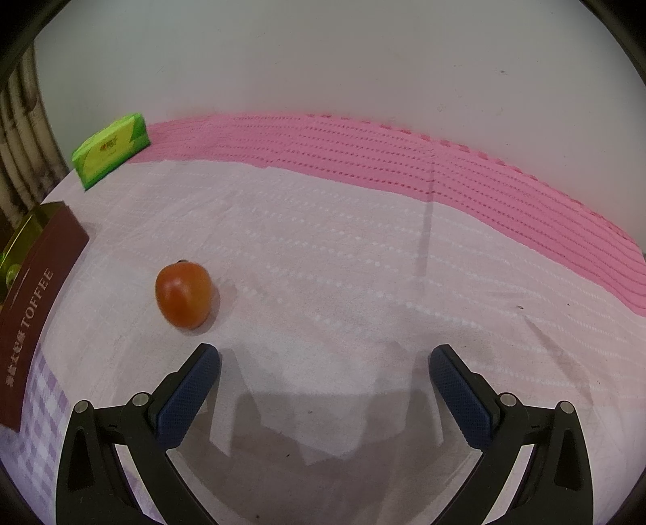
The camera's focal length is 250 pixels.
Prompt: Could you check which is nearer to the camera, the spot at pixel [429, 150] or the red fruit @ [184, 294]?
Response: The red fruit @ [184, 294].

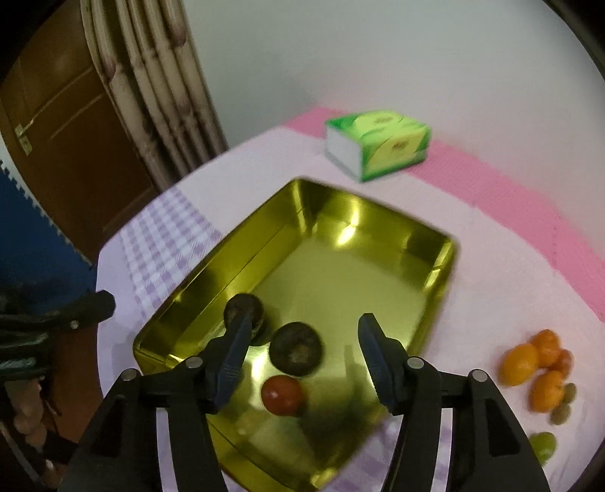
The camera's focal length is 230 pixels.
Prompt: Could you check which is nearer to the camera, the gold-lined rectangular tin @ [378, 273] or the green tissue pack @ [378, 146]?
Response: The gold-lined rectangular tin.

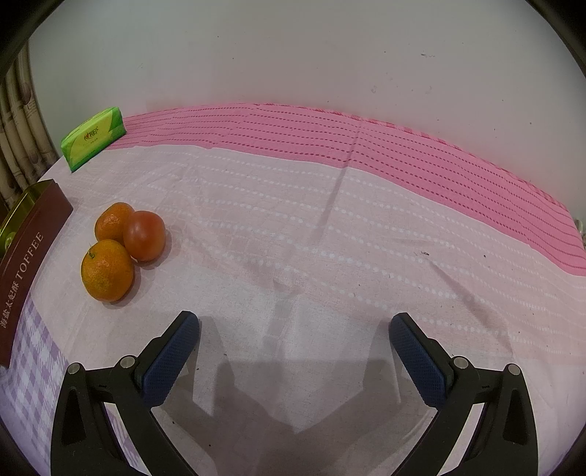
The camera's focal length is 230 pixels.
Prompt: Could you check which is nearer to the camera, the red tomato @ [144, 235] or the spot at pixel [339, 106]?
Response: The red tomato @ [144, 235].

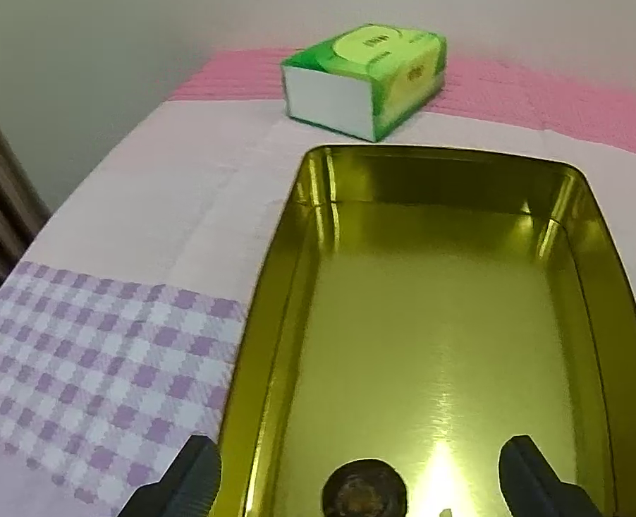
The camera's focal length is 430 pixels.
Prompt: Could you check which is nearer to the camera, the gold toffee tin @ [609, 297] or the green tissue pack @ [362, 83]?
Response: The gold toffee tin.

